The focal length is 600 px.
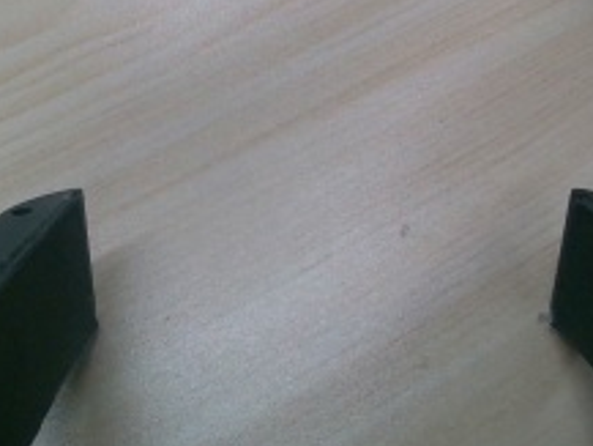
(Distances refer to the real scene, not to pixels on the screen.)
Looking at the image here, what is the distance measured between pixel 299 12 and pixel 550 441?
10.2 cm

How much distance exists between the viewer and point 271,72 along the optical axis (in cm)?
13.1

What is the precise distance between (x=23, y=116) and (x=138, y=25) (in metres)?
0.034

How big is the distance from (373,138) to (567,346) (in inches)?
2.12

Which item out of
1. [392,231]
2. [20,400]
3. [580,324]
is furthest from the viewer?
[392,231]

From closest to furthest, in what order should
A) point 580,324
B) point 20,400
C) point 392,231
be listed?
point 20,400 → point 580,324 → point 392,231

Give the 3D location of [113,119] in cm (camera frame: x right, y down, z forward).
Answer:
(-3.9, -2.2, 12.4)

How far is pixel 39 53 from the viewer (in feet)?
0.427

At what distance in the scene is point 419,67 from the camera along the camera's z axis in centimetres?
13.4

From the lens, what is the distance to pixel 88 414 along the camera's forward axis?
0.331ft

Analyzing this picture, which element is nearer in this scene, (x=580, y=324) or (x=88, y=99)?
(x=580, y=324)

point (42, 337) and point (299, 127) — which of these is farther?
point (299, 127)

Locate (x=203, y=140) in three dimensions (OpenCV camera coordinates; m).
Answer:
(-0.020, -0.017, 0.123)

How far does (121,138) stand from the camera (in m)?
0.122

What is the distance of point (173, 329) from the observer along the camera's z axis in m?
0.108

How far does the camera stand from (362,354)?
0.354 feet

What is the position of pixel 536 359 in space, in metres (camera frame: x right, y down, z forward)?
(0.043, 0.024, 0.109)

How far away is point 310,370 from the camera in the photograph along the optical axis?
0.348 feet

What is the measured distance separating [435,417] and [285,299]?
0.033 m

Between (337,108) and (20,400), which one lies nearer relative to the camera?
(20,400)

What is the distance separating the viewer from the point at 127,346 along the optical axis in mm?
106

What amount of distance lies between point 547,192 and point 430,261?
30 mm
